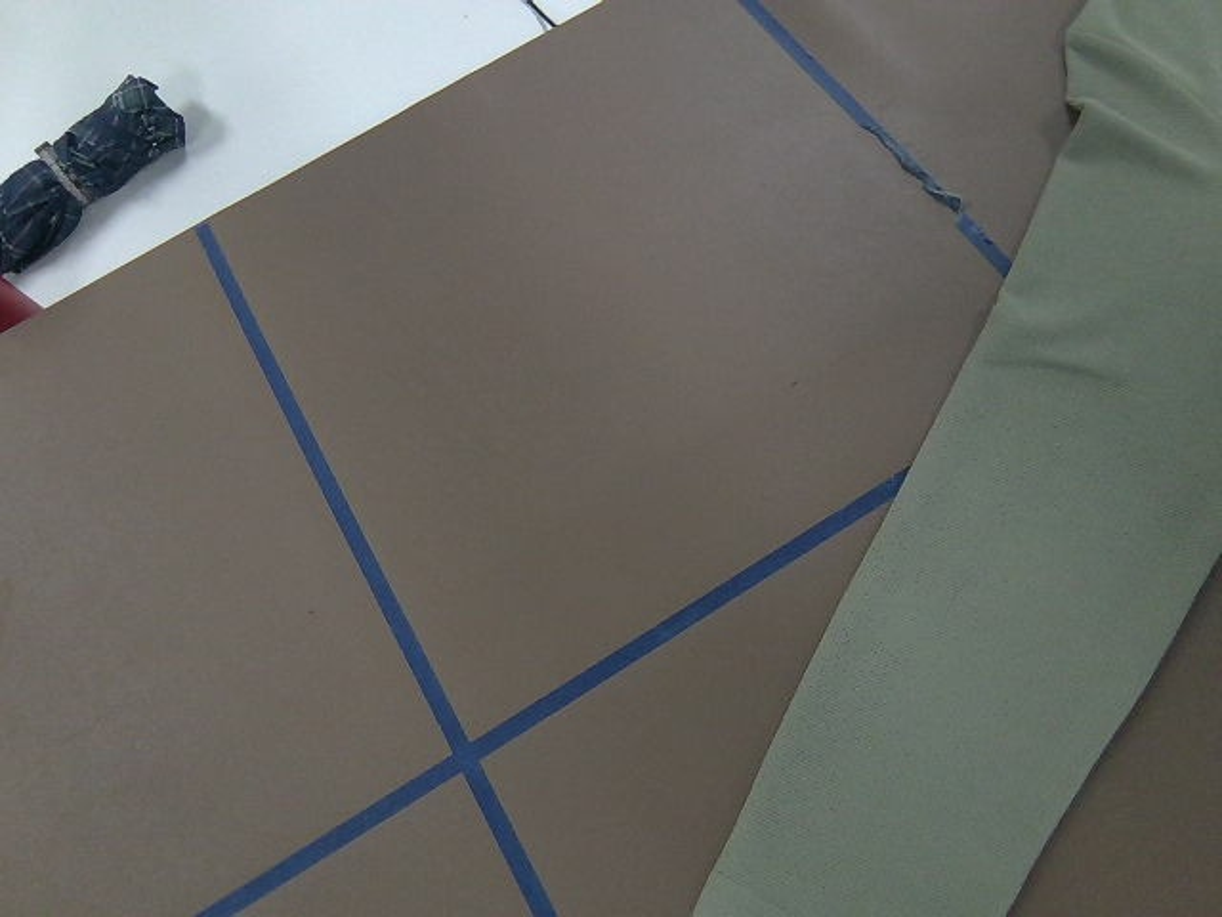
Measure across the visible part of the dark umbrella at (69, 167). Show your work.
Physical size ≈ 5.7 cm
Edges: (49, 143), (95, 200)
Apparent size = √((95 - 49)² + (200 - 143)²) = 73 px
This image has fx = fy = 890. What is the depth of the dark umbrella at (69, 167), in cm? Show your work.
Distance = focal length · physical size / apparent size = 890 · 5.7 / 73 = 69.5 cm
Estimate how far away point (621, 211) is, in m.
0.563
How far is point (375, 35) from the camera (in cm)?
78.0
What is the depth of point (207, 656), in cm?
49.0
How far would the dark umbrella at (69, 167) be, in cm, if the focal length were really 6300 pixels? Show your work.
Distance = focal length · physical size / apparent size = 6300 · 5.7 / 73 = 491.9 cm
